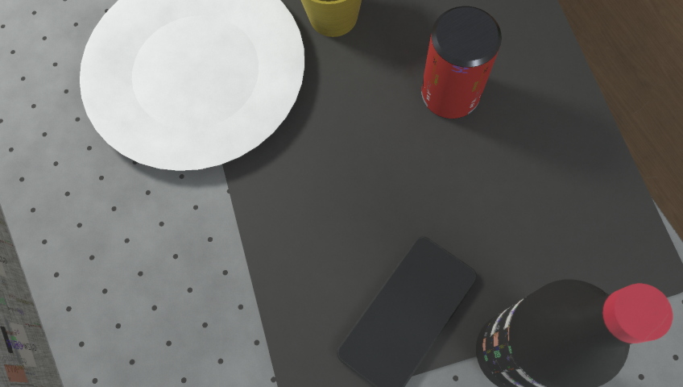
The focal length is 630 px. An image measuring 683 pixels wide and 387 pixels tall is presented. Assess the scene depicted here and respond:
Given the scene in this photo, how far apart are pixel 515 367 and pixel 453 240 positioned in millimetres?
193

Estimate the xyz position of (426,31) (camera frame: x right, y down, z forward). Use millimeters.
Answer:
(99, -188, 731)

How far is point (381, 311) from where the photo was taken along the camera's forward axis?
625 mm

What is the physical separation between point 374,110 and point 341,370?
0.282 meters

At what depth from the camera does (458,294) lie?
24.71 inches

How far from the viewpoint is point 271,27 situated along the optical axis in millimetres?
726

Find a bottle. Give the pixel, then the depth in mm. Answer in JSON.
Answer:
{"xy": [570, 334], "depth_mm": 395}

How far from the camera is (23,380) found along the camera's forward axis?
879mm

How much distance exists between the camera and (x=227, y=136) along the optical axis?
68.7 cm

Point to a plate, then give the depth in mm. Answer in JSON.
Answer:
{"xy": [191, 78], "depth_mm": 719}

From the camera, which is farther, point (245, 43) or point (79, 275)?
point (245, 43)

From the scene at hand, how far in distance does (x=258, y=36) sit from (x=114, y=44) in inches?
6.55

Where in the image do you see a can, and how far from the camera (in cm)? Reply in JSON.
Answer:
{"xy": [459, 60], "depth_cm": 58.2}

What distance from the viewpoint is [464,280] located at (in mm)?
632

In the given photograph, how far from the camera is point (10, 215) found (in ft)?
2.235

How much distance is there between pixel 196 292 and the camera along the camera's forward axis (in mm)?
648

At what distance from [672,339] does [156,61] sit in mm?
625

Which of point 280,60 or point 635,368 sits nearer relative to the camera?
point 635,368

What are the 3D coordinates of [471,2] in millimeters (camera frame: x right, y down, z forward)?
(154, -226, 741)
